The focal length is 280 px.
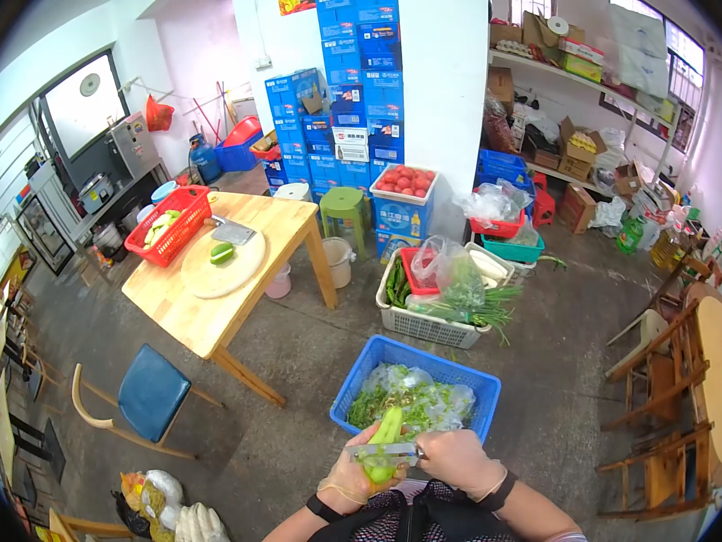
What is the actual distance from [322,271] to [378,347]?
43.8 centimetres

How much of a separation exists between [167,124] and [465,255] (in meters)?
2.163

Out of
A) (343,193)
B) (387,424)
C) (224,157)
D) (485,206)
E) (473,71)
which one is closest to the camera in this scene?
(387,424)

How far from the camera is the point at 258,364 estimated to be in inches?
51.34

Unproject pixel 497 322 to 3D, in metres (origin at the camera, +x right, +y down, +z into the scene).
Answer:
(0.627, 0.234, 1.156)

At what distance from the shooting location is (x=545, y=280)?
1.623 metres

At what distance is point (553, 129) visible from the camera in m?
1.770

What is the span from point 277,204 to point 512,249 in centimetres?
121.3

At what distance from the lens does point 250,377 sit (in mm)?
899

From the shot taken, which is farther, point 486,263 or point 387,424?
point 486,263

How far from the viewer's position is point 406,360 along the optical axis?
1.139 m

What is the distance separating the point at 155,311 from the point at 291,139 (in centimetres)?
118.7

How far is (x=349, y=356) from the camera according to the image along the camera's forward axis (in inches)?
53.69

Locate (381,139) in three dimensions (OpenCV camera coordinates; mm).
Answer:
(108, -699, 1357)

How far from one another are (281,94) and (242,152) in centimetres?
109.1

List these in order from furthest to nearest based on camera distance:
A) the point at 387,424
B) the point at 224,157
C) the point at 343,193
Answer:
the point at 224,157 → the point at 343,193 → the point at 387,424

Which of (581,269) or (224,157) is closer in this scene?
(581,269)

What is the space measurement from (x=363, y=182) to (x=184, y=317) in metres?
1.218

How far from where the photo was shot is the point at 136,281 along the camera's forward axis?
2.598 feet

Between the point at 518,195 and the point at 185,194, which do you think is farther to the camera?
the point at 518,195

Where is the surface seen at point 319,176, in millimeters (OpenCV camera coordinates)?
(-262, -588, 1655)

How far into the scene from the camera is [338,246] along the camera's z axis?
1.563m

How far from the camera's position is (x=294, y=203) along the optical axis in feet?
3.613
